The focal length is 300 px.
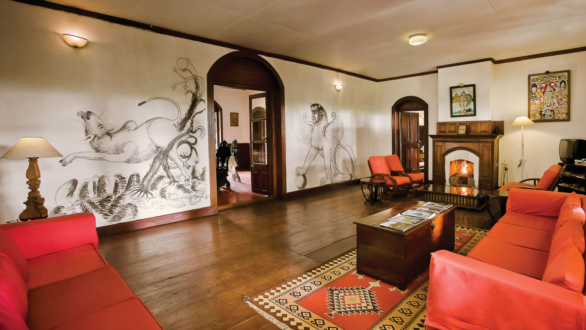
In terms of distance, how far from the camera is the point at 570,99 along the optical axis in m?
6.38

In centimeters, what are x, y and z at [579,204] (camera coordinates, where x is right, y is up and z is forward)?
(245, -33, 255)

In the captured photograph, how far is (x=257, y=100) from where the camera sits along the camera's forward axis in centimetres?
702

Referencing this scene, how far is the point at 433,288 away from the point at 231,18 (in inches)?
169

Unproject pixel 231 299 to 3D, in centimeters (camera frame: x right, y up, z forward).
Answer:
(-54, -116, 257)

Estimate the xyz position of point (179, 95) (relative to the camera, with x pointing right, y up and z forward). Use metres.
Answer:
(-1.88, 1.16, 4.93)

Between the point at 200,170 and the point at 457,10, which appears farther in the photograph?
the point at 200,170

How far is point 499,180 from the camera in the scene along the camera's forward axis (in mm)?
7325

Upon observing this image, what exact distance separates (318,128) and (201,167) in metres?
3.23

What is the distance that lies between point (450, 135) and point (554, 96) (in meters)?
2.14

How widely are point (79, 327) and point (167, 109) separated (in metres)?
3.85

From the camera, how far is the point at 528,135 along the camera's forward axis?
6889 mm

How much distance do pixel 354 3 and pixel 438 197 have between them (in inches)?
146

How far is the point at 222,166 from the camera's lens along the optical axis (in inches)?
315

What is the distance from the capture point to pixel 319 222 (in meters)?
4.81

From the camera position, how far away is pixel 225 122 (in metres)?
11.9

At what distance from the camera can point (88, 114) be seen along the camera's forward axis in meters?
4.08

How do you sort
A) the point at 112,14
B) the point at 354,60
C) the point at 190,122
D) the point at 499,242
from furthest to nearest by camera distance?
the point at 354,60 → the point at 190,122 → the point at 112,14 → the point at 499,242

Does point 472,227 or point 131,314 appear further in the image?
point 472,227

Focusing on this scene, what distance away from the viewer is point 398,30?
5.04m

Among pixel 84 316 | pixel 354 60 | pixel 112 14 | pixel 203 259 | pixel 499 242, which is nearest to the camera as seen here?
pixel 84 316

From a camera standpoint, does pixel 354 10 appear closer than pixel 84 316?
No

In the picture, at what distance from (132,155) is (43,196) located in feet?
3.84
